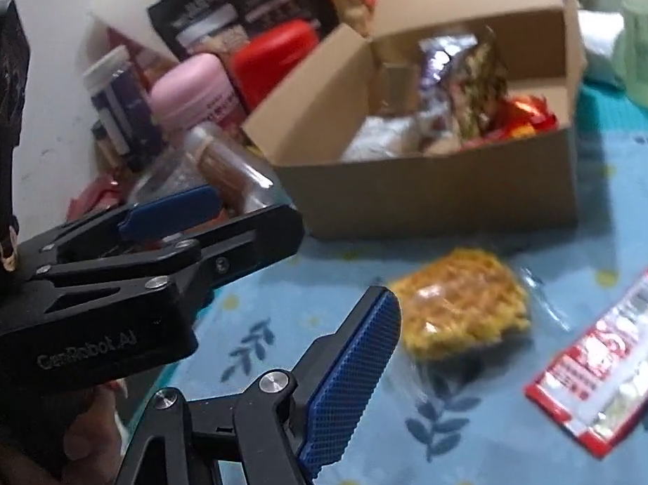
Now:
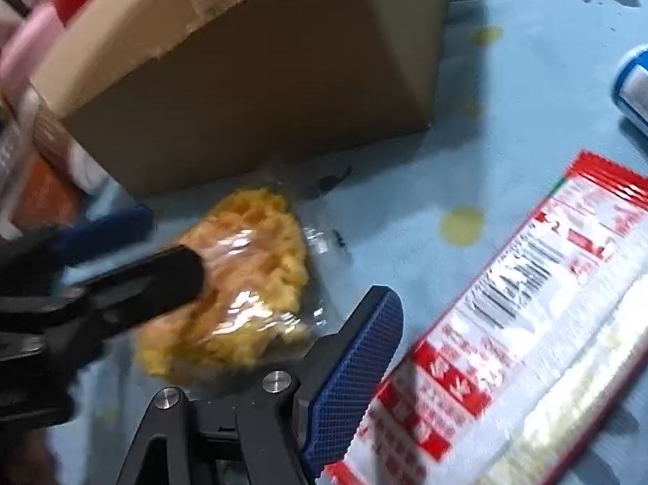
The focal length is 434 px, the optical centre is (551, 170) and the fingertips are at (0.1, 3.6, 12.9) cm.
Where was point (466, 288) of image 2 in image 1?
[612, 305]
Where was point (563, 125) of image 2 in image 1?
out of view
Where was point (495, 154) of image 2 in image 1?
[621, 243]
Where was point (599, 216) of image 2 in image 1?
out of view
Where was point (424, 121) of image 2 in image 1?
[575, 221]
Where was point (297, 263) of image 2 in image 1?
[524, 290]
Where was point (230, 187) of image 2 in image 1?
[446, 245]
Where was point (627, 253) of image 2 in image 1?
out of view
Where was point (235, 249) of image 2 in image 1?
[481, 279]
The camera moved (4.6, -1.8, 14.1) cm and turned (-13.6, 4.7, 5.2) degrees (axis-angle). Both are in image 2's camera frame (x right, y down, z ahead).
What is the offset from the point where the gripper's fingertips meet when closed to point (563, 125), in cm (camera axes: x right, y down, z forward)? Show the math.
Match in image 1: out of view, so can't triangulate
Estimated depth ≈ 16.7 cm
Right of the camera = (x - centre x) * depth / focal length = (563 - 551) * 16.7 / 434 = 0.5 cm
Down from the camera = (y - centre y) * depth / focal length = (125 - 170) * 16.7 / 434 = -1.7 cm
Offset = (right, down, depth) - fingertips = (0.5, -1.7, 16.7) - (0.1, 3.6, 12.9) = (0.4, -5.3, 3.8) cm
Is that point where the fingertips would close? no
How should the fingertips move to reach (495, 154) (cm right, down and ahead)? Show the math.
Match in image 1: (621, 243)
Lens distortion: small
Without the rotation = (621, 243) rotated by (13.6, -4.7, -5.2) degrees = (586, 134)
Disparity in x = 586 - 495 = 91 px
Pixels from centre = 586 - 551 = 35 px
Depth = (focal length * move right - pixels from centre * move ahead) / disparity = (434 * 4.6 - 35 * 14.1) / 91 = (1996.4 - 493.5) / 91 = 1502.9 / 91 = 16.5 cm
Right of the camera = (x - centre x) * depth / focal length = (495 - 551) * 16.5 / 434 = -2.1 cm
Down from the camera = (y - centre y) * depth / focal length = (154 - 170) * 16.5 / 434 = -0.6 cm
Offset = (right, down, depth) - fingertips = (-2.1, -0.6, 16.5) - (0.1, 3.6, 12.9) = (-2.2, -4.2, 3.6) cm
Is that point where the fingertips would close? no
